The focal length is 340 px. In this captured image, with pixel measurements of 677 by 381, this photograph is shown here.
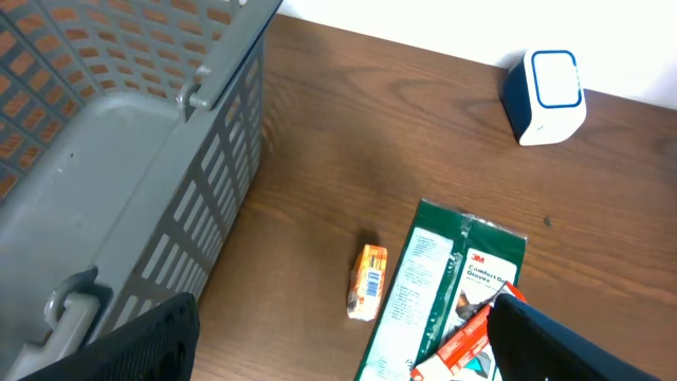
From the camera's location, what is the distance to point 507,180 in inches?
19.43

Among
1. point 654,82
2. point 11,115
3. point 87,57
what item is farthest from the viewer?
point 654,82

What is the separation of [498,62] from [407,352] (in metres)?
0.488

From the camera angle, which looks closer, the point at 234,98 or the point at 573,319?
the point at 234,98

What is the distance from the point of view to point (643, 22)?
0.476 m

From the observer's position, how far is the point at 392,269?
1.378 feet

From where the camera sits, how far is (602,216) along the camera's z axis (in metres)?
0.488

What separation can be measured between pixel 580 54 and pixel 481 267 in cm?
39.4

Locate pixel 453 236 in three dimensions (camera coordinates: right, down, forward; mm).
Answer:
(141, 57, 429)

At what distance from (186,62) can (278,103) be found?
0.154 meters

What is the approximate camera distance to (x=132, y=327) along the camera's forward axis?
0.072 meters

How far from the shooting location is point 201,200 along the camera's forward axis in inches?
9.37

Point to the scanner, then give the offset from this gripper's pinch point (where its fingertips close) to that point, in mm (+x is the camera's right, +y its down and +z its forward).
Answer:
(547, 95), offset (291, -167, 383)

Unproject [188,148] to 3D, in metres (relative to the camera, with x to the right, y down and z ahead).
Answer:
(-0.073, -0.020, 0.165)

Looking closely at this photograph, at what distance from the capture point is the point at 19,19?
324mm

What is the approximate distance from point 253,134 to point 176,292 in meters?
0.154

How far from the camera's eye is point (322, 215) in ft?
1.444

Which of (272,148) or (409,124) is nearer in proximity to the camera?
(272,148)
